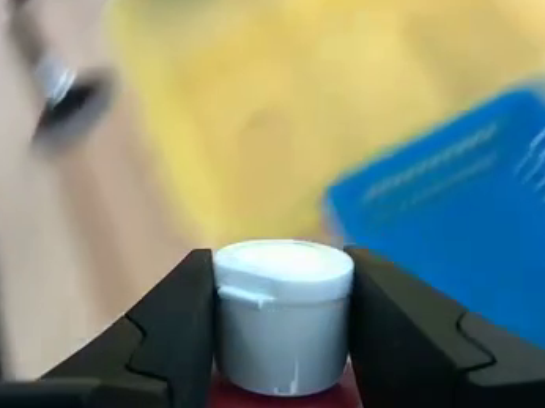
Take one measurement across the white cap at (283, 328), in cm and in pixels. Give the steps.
Actual size ~ 3.1 cm
Opposite edges: (283, 240), (283, 394)
Size in the image = 394 - 240 = 154 px
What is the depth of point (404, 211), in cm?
27.8
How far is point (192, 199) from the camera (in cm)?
31.6
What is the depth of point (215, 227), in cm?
31.0
